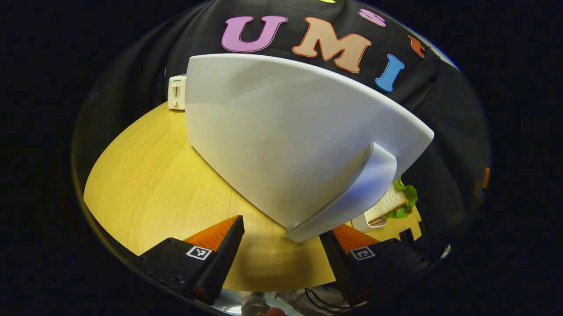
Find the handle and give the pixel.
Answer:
(352, 193)

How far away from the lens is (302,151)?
0.10m

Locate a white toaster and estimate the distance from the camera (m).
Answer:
(177,91), 0.336 m

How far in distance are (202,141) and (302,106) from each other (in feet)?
0.66

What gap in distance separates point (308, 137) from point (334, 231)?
102 mm

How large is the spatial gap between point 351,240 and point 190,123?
31.4 centimetres

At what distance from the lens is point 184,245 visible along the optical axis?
6.3 centimetres

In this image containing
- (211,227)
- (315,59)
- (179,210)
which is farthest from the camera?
(315,59)

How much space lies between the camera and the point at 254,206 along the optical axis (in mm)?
233

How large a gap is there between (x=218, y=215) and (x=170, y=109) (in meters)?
0.54

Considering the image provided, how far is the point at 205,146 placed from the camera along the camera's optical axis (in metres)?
0.22

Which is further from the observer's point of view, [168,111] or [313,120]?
[168,111]

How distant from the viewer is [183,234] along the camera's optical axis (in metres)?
0.15

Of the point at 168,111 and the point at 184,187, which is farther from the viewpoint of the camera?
the point at 168,111

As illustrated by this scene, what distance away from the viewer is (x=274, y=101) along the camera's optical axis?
3.76 inches

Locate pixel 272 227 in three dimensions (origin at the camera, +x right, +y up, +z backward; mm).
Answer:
(-16, -126, -211)

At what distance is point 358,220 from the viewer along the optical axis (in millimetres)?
239

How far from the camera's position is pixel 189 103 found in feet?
0.62

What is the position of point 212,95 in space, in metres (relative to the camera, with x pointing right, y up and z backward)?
(-0.084, 0.090, -0.138)
